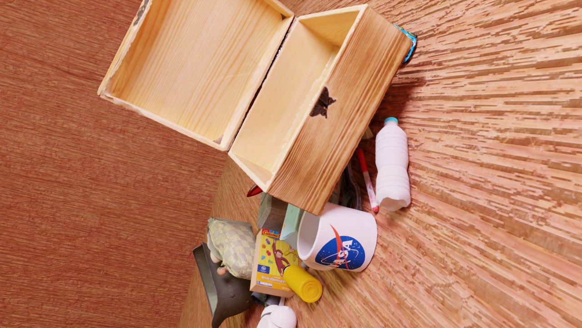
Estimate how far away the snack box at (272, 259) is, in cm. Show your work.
Opposite edges: (276, 232), (266, 294)
Actual size parallel to the image plane: about 13.5 cm
Apparent size = sqrt((276 - 266)^2 + (294 - 232)^2) = 63 px
Focal length: about 420 px
Depth = focal length * actual size / apparent size = 420 * 13.5 / 63 = 90.0 cm
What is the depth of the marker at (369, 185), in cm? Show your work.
Opposite edges: (359, 148), (376, 213)
Actual size parallel to the image plane: about 10.7 cm
Apparent size = sqrt((376 - 359)^2 + (213 - 148)^2) = 67 px
Depth = focal length * actual size / apparent size = 420 * 10.7 / 67 = 67.1 cm
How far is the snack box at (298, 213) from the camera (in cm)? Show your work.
Opposite edges: (340, 179), (283, 241)
Actual size parallel to the image plane: about 14.9 cm
Apparent size = sqrt((340 - 283)^2 + (241 - 179)^2) = 84 px
Depth = focal length * actual size / apparent size = 420 * 14.9 / 84 = 74.5 cm
